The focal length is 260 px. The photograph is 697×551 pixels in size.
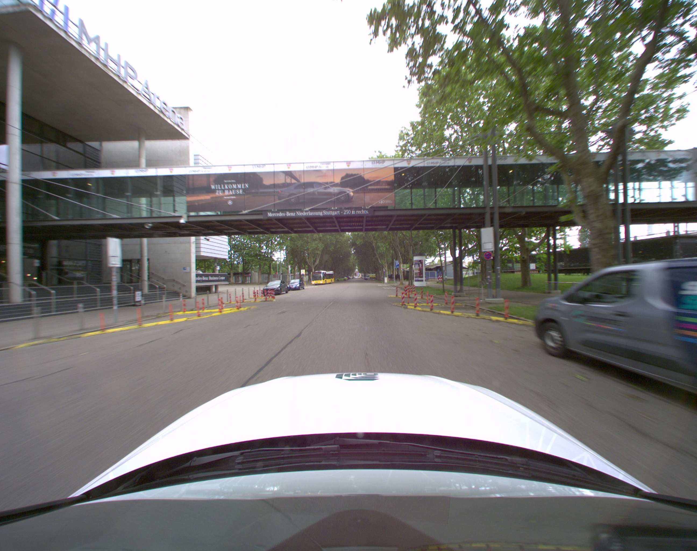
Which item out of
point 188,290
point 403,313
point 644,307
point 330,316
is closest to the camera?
point 644,307

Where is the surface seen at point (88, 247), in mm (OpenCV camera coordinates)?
(-23954, -2314, 23586)

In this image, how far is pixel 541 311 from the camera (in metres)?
5.38

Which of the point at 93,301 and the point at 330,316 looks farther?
the point at 93,301

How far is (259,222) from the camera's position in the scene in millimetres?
16146

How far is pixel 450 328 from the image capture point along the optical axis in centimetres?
765

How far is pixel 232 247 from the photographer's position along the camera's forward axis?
61.6 m

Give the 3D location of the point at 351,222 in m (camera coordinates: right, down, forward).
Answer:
(-0.15, -3.23, 16.63)

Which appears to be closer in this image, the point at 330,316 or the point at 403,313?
the point at 330,316

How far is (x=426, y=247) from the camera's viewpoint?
204 ft

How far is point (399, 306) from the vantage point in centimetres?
1301

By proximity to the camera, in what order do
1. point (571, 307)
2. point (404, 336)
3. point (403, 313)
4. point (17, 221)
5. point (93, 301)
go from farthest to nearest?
point (93, 301)
point (17, 221)
point (403, 313)
point (404, 336)
point (571, 307)

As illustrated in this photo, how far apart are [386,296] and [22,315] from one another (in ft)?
64.3

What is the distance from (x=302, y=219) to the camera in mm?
15375

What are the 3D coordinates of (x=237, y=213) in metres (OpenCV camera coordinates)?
(-6.31, -3.25, 14.19)

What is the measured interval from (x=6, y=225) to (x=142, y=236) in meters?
6.10

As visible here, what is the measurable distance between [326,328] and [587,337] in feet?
19.2

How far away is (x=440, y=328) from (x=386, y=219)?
398 inches

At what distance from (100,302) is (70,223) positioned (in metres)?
5.02

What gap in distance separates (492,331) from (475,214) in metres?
9.81

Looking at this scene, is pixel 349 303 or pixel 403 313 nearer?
pixel 403 313

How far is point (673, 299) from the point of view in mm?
3194

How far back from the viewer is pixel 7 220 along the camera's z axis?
1496 cm
